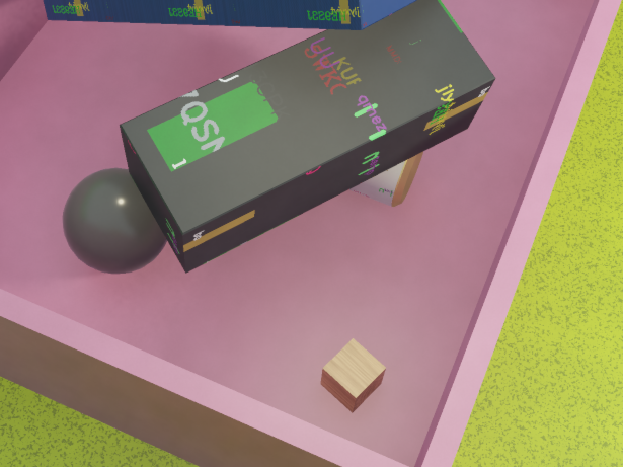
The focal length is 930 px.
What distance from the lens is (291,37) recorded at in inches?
27.97

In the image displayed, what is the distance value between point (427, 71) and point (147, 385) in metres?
0.238

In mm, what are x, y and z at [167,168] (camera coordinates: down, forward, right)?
(-35, 501, -77)

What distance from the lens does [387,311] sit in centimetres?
60.0

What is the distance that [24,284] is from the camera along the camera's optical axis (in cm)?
59.9

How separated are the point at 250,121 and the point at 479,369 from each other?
18.3cm

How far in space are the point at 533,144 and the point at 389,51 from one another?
0.584 feet

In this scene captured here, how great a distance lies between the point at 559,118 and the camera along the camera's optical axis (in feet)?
1.759

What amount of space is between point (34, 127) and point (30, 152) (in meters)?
0.022

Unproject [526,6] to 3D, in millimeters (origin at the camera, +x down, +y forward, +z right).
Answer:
(-179, 736, 170)

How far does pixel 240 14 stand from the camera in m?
0.507

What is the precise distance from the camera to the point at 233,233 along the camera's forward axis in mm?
532

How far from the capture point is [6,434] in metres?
0.554

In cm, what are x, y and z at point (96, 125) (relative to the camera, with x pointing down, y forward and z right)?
(-7.7, 66.3, -15.2)

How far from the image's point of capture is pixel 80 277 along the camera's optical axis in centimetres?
60.3

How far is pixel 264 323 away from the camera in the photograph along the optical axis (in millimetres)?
592
